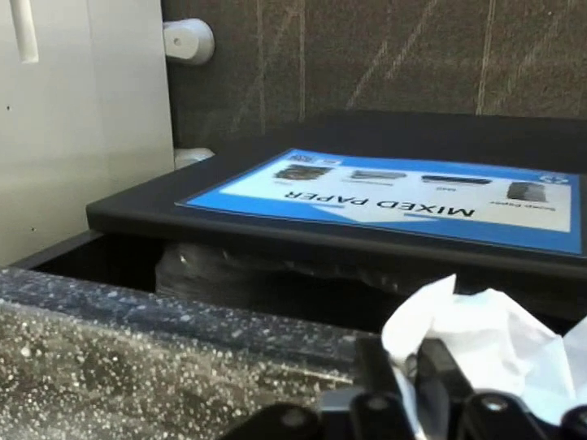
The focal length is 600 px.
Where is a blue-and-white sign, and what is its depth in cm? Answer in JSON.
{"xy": [502, 205], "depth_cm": 44.7}
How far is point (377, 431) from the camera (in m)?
0.117
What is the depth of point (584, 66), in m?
0.875
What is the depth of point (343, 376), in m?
0.216
